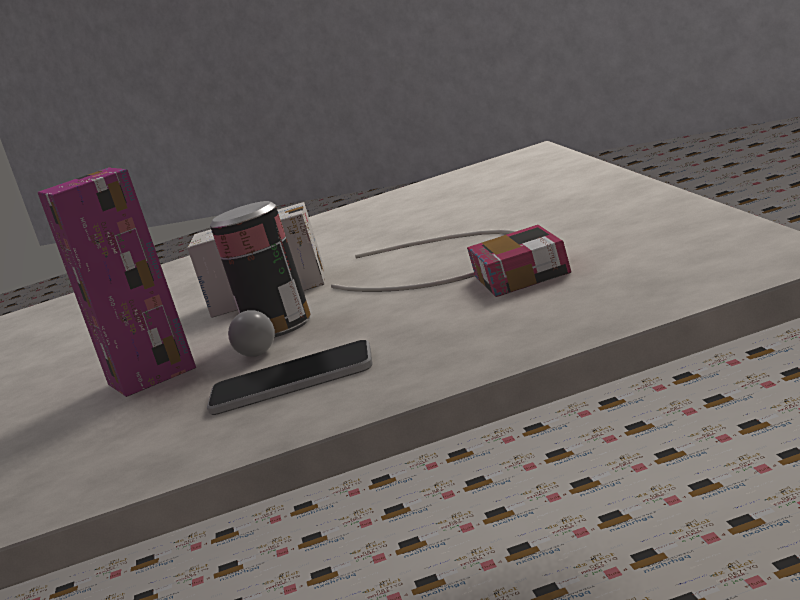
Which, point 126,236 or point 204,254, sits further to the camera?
point 204,254

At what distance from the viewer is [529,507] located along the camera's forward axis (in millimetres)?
2224

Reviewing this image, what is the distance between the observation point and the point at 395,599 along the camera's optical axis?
2051 mm

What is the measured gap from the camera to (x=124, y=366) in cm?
122.8

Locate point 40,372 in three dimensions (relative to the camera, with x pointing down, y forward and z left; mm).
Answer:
(77, 1423, 383)

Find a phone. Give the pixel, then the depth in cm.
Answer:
[290, 377], 111.4 cm

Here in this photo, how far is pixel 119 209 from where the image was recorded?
47.64 inches

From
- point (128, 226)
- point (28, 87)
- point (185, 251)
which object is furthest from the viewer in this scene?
point (28, 87)

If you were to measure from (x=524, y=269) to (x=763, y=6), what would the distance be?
354.9 centimetres

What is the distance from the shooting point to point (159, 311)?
123.7cm

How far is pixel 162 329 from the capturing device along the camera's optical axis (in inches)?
48.83

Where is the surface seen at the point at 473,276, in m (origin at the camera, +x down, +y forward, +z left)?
(-0.023, 1.285, -0.071)

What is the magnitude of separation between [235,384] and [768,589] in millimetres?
949

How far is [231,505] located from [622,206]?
0.597 meters

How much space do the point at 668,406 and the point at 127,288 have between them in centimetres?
146.2

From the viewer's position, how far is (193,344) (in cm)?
134.8

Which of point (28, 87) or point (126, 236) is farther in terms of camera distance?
point (28, 87)

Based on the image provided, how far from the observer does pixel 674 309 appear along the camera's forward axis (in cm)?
102.3
